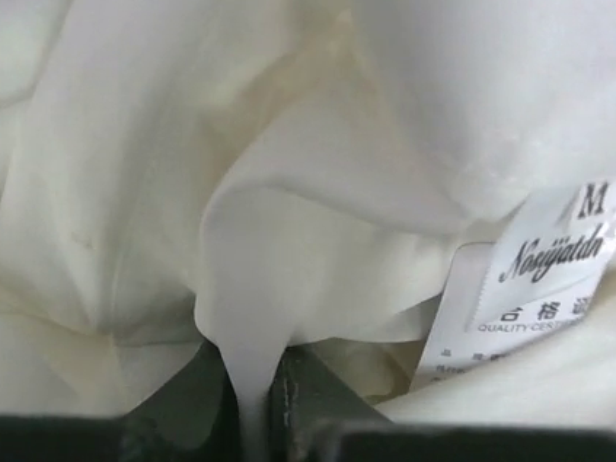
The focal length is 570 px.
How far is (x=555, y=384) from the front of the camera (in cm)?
14.1

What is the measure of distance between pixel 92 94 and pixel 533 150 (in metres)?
0.083

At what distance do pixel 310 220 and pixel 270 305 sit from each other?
0.018 m

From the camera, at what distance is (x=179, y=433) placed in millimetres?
71

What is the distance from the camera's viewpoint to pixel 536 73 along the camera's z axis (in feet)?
0.335

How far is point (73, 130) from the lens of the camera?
4.31 inches

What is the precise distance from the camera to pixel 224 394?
8.9 centimetres

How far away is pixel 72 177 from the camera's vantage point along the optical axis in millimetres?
112

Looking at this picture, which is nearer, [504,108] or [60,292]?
[504,108]

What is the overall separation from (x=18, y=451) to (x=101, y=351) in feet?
0.355

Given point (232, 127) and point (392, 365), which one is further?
point (392, 365)

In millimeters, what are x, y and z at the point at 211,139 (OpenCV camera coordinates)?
(-19, -18, 113)

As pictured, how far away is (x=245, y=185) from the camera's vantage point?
0.098m

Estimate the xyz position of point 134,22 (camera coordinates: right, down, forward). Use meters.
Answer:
(-0.031, -0.037, 0.101)

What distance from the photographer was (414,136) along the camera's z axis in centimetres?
10.6

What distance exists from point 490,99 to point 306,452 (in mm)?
79

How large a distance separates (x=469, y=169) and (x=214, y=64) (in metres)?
0.051

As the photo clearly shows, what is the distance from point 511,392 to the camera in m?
0.137

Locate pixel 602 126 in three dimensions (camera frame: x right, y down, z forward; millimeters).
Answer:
(53, -19, 108)

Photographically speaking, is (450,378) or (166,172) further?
(450,378)

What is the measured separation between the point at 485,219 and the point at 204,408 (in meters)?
0.063
